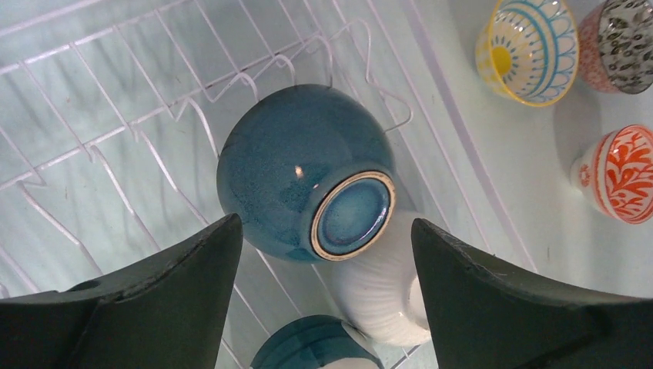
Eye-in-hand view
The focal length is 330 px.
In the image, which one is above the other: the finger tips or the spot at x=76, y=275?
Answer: the finger tips
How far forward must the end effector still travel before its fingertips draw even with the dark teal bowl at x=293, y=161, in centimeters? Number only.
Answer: 4.2
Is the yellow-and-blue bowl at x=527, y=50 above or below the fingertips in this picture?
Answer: above
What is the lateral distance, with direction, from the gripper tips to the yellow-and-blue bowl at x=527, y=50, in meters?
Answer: right by 0.227
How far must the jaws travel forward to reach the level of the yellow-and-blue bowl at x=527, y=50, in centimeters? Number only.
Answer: 27.1
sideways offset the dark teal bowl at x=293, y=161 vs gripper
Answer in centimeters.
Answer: left by 1.7
